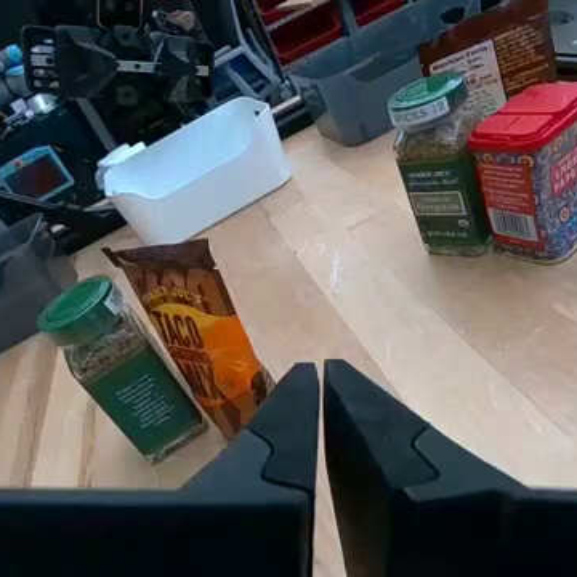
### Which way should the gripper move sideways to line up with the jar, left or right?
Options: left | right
left

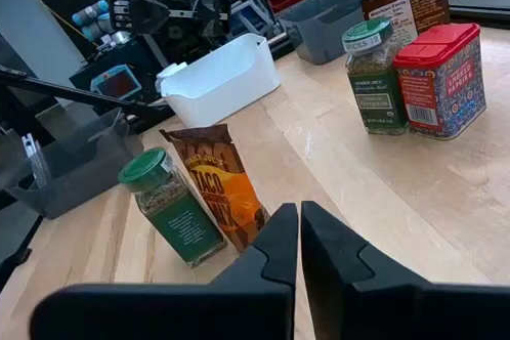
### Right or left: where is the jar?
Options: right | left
left

